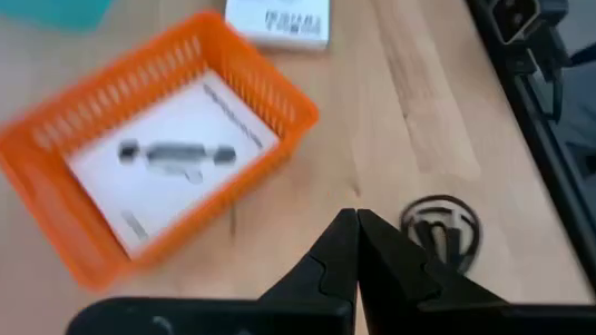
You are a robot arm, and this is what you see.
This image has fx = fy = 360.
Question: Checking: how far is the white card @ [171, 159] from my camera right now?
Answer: Approximately 241 millimeters.

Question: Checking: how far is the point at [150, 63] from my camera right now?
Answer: Approximately 240 millimeters.

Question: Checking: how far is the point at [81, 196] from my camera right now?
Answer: Approximately 227 millimeters.

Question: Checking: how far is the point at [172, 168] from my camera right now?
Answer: Approximately 238 millimeters.

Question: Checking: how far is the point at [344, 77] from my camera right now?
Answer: Approximately 294 millimeters.

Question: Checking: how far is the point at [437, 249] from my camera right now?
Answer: Approximately 226 millimeters.

